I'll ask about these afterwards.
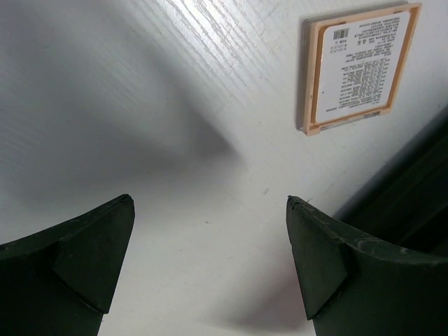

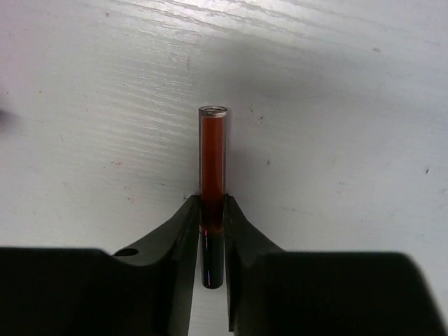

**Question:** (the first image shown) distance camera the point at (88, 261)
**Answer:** The camera is 9.8 cm from the point at (88, 261).

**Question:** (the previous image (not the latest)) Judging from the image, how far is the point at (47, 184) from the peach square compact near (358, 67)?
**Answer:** Estimated: 19.9 cm.

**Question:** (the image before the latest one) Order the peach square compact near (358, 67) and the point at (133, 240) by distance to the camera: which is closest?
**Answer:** That would be the peach square compact near (358, 67).

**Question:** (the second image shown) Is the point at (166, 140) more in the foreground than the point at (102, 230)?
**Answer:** Yes.

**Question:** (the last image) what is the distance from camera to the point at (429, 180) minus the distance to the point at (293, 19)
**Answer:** The point at (429, 180) is 2.9 cm farther back.

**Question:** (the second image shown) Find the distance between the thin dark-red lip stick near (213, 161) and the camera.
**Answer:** Approximately 13.0 cm.

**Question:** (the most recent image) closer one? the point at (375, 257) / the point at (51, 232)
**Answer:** The point at (375, 257) is closer.

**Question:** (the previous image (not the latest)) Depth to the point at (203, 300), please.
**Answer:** The camera is 27.8 cm from the point at (203, 300).

